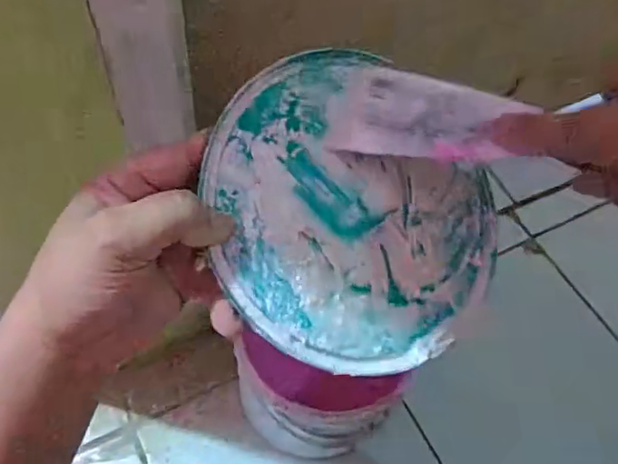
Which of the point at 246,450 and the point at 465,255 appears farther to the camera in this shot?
the point at 246,450

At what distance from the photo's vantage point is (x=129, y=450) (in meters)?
0.622

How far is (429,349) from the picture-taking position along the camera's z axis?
0.274 m

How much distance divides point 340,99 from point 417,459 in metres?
0.498

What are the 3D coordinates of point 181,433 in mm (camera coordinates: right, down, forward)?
(-141, 223, 629)

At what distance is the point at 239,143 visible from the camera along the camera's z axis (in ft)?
0.860

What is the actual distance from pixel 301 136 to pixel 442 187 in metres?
0.081

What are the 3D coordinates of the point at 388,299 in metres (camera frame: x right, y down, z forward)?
(0.039, 0.032, 0.278)

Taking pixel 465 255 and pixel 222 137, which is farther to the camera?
pixel 465 255

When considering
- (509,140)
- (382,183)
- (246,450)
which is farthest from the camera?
(246,450)

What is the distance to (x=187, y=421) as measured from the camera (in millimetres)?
633

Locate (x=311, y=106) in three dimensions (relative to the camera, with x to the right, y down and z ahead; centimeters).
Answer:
(0.1, -6.2, 28.0)

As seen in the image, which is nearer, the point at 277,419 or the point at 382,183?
the point at 382,183

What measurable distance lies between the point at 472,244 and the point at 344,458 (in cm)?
42.3

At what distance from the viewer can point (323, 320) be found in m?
0.262

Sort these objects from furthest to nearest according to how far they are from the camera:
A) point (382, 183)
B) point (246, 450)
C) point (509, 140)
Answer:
1. point (246, 450)
2. point (382, 183)
3. point (509, 140)

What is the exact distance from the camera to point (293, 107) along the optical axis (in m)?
0.275

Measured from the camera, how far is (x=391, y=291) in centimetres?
27.9

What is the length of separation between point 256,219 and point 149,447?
18.17 inches

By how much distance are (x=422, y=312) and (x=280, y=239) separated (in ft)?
0.264

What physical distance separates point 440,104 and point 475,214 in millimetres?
70

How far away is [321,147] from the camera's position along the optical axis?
0.278m

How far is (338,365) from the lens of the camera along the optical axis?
10.18 inches
